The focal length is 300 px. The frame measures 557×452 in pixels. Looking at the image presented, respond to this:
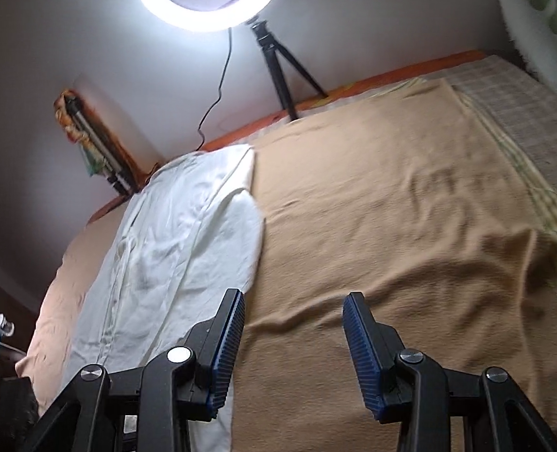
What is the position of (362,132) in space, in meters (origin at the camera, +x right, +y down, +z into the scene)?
(0.119, -0.133, 0.395)

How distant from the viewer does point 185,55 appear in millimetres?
520

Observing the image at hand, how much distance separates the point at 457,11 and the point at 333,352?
0.65 meters

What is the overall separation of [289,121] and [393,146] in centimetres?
23.4

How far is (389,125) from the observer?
0.38m

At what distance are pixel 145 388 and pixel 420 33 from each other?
66.2 centimetres

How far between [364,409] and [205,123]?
634 mm

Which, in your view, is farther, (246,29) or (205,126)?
(205,126)

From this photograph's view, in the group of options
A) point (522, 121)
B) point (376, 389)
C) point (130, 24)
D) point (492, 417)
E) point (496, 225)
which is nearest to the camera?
point (492, 417)

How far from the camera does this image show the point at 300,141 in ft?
1.51

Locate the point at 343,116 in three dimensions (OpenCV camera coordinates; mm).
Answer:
(104, -176, 446)

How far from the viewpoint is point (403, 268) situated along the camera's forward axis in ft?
0.75

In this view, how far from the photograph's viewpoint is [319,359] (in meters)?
0.22

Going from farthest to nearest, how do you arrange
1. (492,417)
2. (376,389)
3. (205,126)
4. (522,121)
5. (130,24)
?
(205,126)
(130,24)
(522,121)
(376,389)
(492,417)

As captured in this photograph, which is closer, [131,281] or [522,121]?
[522,121]

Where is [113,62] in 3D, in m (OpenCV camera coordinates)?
(-0.373, -0.364, 0.518)

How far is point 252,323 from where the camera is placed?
272mm

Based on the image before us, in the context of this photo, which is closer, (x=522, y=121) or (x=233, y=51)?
(x=522, y=121)

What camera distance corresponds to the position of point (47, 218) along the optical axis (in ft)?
2.95

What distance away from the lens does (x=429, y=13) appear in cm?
41.8

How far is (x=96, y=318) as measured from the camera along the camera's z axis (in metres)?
0.40

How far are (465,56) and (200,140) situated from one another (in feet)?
2.07

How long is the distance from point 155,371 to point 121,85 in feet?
2.29
